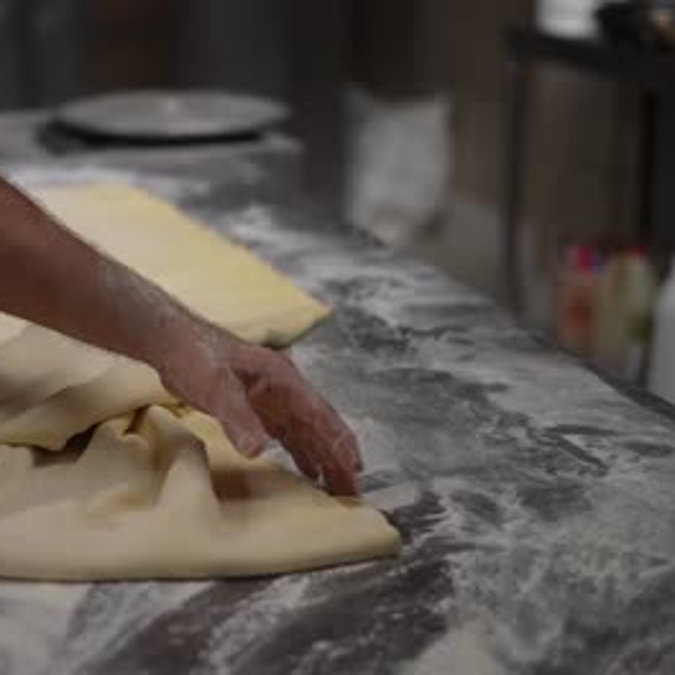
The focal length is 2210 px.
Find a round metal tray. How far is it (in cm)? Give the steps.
Pixel: (172, 116)
Edge pixels: (54, 116), (287, 113)
Apparent size = √((287 − 54)² + (116 − 113)²) = 233 px
Actual size ≈ 35.1 cm
Distance = focal length × actual size / apparent size = 2210 × 35.1 / 233 = 332.9 cm
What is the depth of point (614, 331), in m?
3.52
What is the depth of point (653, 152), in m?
3.91
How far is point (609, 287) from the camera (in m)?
3.54
